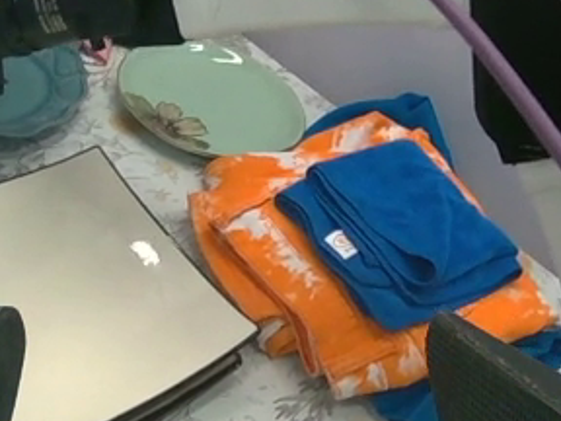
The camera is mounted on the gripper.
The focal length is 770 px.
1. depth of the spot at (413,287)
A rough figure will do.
59 cm from the camera.
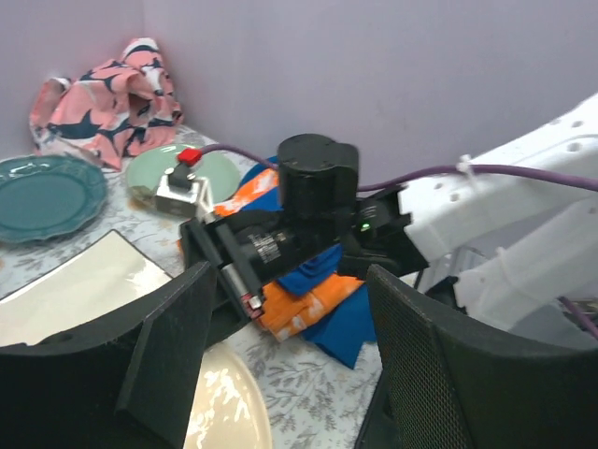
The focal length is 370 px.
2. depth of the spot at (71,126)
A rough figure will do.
64 cm from the camera.
